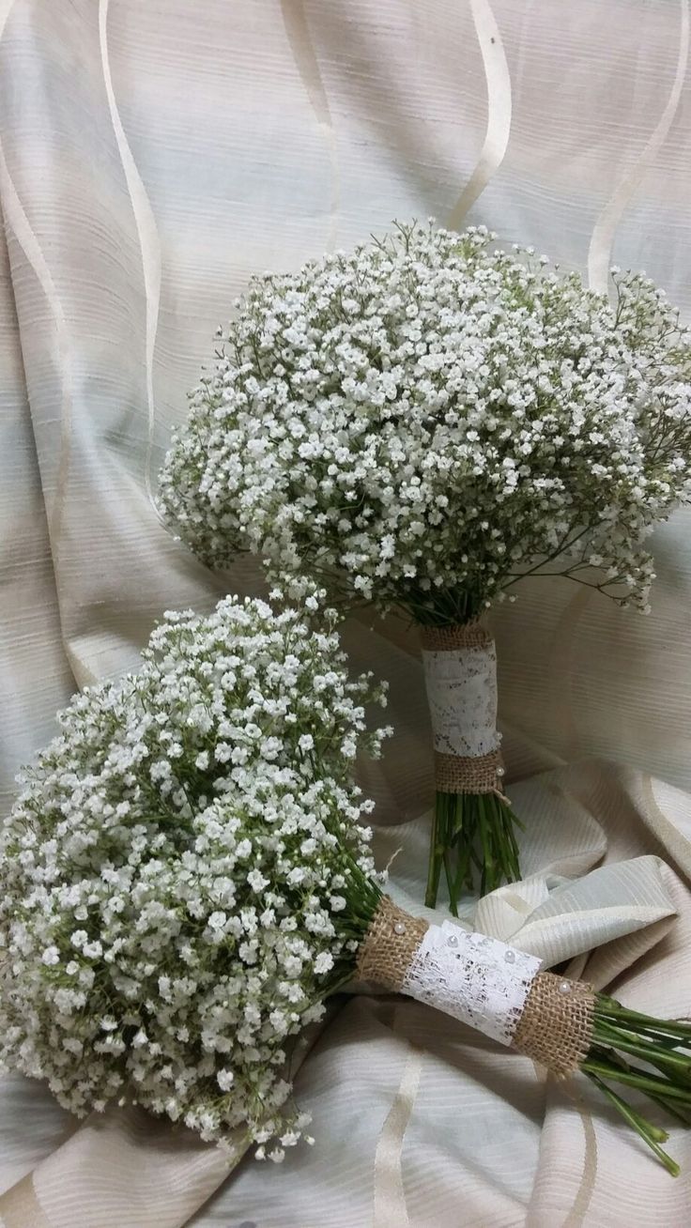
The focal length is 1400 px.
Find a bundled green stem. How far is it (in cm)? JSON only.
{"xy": [471, 845], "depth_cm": 85.6}
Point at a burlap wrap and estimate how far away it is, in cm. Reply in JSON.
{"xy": [542, 1011], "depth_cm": 71.0}
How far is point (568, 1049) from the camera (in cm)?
70.6
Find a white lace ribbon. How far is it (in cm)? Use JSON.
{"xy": [471, 979], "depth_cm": 71.4}
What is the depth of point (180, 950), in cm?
66.0
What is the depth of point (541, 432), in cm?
73.2
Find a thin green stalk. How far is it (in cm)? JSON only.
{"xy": [639, 1127], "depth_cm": 69.2}
